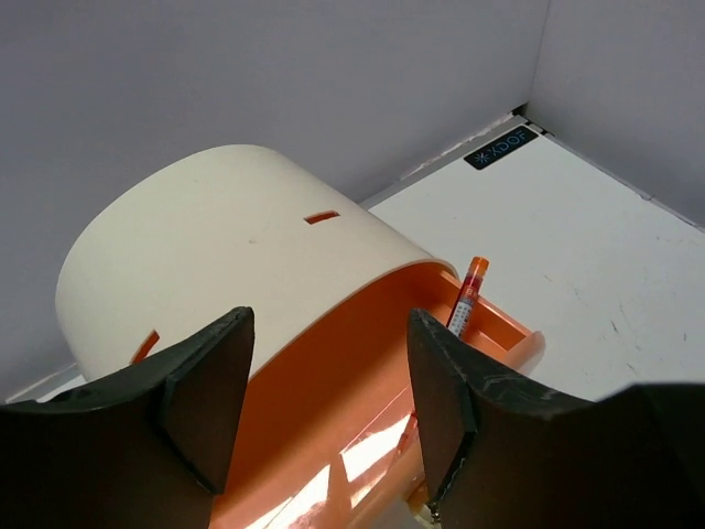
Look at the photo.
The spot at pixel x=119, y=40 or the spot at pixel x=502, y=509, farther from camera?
The spot at pixel x=119, y=40.
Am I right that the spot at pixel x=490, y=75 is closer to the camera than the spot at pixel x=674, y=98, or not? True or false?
False.
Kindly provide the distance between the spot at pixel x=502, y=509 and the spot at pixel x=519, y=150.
Approx. 60.4 centimetres.
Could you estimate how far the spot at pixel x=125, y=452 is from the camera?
Approx. 6.4 centimetres.
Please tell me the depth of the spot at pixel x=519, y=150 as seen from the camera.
Approx. 59.2 centimetres.
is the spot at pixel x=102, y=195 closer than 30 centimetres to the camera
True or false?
False.
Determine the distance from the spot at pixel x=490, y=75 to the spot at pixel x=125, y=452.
Approx. 63.3 centimetres.
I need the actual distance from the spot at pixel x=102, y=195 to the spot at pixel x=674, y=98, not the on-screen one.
Approx. 61.5 centimetres.
